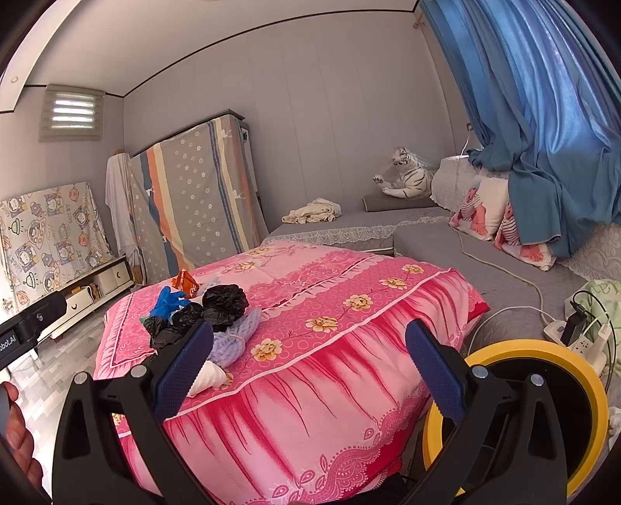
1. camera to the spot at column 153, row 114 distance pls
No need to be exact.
about 2.4m
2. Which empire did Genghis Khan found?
The Mongol Empire
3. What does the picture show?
A wide view of a bedroom with a pink floral bedspread, a grey sofa, blue curtains and a round yellow-rimmed container, with dark gripper jaws in the foreground.
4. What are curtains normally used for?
They cover a window to block light and give privacy.
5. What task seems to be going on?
The gripper may be about to tidy up the small pile of bags and cloth-like items, though it isn't holding anything yet.
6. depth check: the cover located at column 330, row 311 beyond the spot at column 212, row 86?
no
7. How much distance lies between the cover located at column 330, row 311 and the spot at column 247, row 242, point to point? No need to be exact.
about 1.9m
